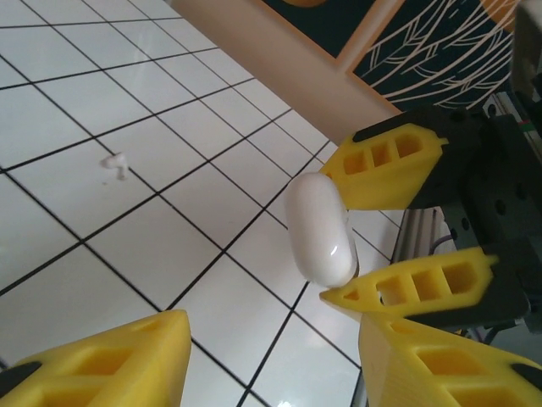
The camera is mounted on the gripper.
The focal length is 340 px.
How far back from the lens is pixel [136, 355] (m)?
0.07 m
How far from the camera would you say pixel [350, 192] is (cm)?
15 cm
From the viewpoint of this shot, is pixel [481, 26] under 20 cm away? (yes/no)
no
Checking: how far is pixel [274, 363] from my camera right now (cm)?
32 cm
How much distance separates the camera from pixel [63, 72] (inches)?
17 in
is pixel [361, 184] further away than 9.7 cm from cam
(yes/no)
yes
